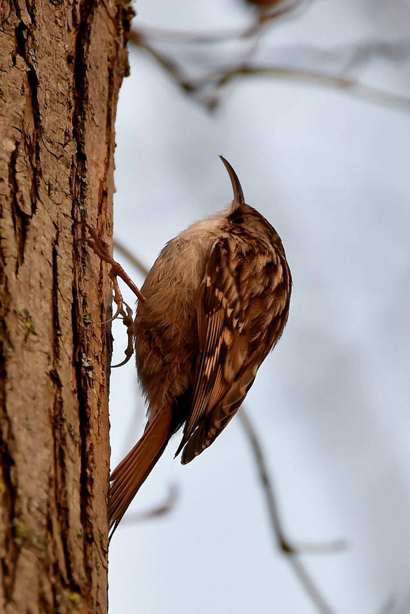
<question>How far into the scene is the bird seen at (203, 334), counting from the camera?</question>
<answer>That's 31.2 centimetres.</answer>
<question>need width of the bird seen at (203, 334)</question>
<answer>It's about 3.8 centimetres across.</answer>
